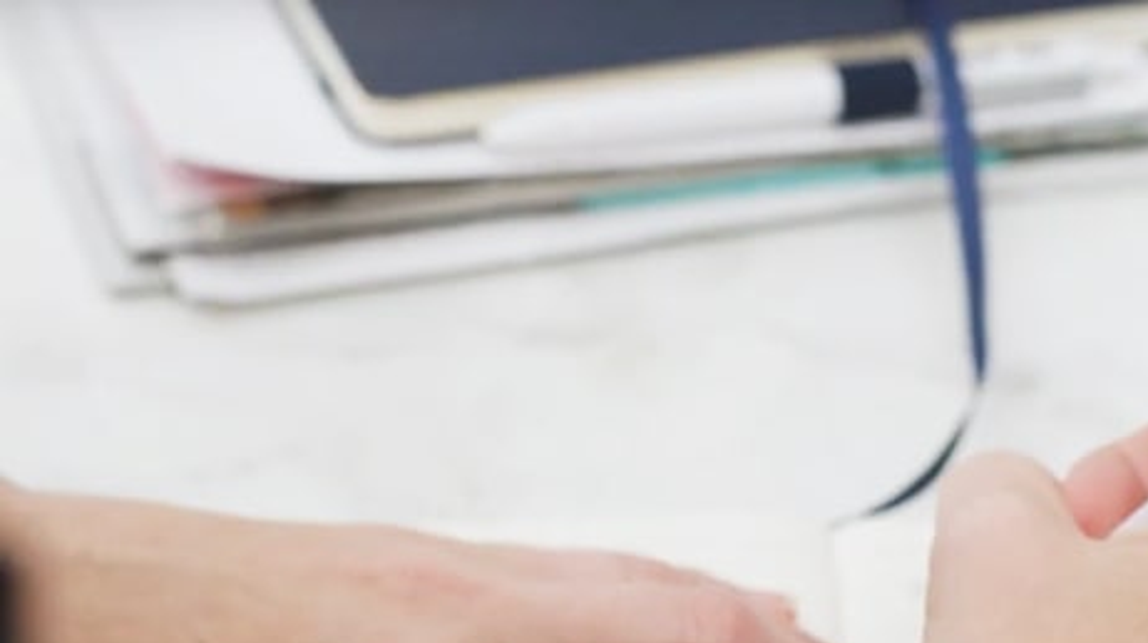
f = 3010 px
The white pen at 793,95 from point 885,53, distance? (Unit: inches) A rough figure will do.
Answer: 1
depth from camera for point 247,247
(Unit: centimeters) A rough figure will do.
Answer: 60
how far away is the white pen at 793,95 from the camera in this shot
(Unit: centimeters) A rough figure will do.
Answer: 61
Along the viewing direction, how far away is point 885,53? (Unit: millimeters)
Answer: 626
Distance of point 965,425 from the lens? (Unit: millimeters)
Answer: 571
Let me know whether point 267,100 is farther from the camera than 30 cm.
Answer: Yes.
